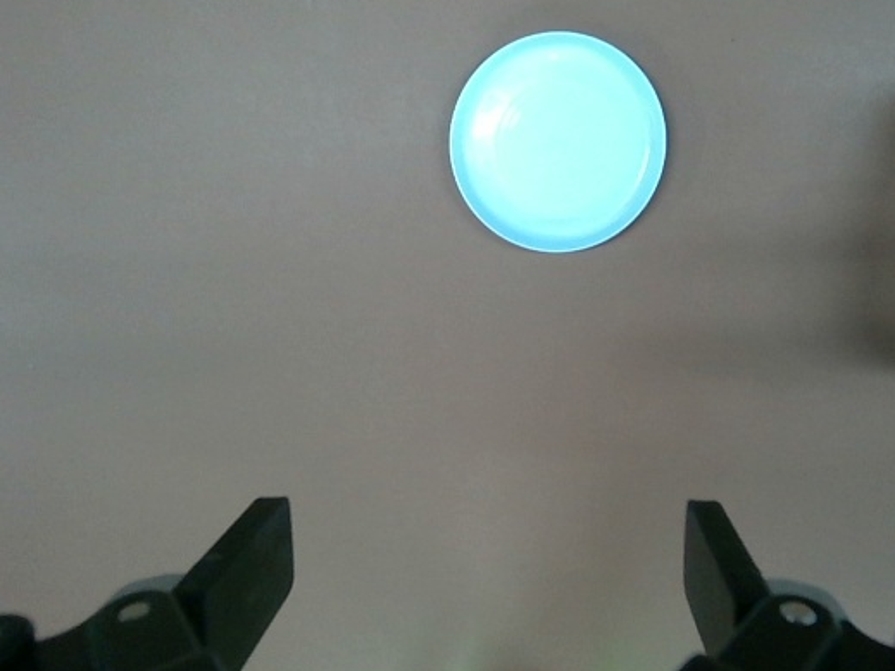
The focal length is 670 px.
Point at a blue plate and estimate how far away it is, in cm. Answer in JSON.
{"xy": [556, 121], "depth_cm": 57.8}
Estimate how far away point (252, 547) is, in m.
0.129
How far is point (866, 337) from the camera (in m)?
0.600
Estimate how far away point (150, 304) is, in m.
0.649
